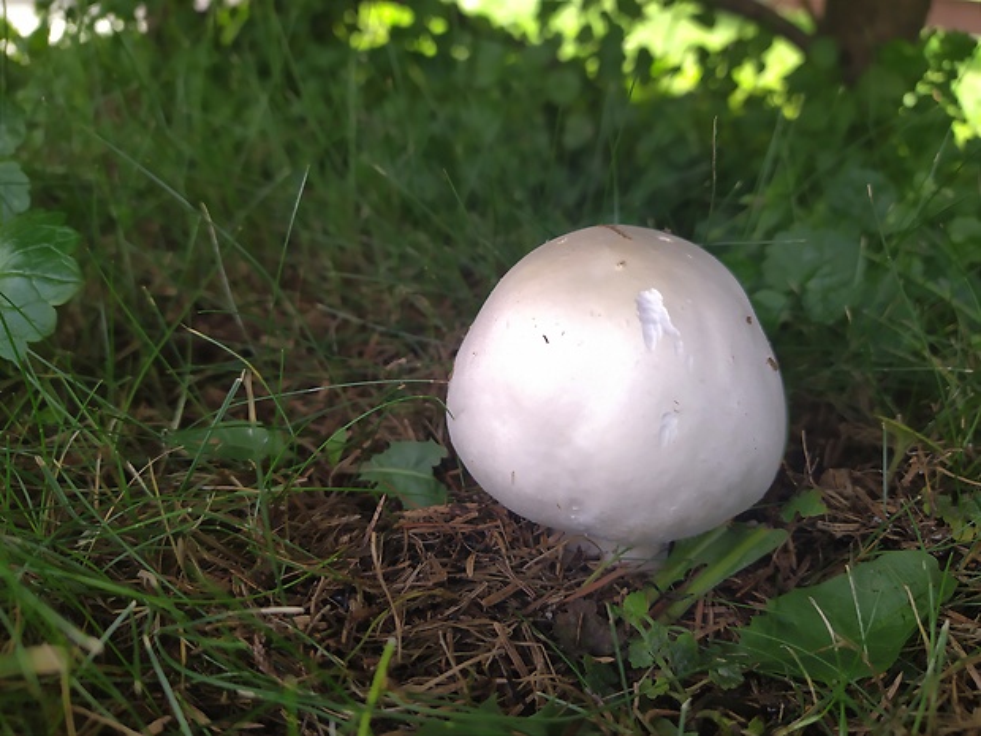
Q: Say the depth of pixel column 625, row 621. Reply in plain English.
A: Pixel column 625, row 621 appears at a camera distance of 0.327 metres.
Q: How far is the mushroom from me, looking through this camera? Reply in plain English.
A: The mushroom lies at roughly 0.300 metres from the camera.
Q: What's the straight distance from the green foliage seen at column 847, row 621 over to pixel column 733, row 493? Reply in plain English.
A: The vector from the green foliage seen at column 847, row 621 to pixel column 733, row 493 has a length of 0.045 metres.
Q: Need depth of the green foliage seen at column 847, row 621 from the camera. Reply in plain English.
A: The range from the camera to the green foliage seen at column 847, row 621 is 0.317 metres.
